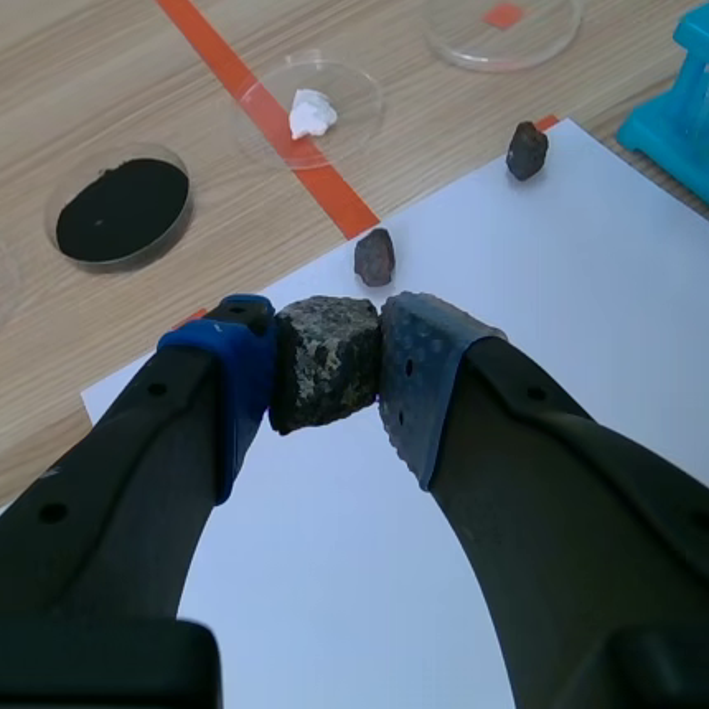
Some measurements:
- What does the mineral near [327, 371] measure across?
- 2.3 cm
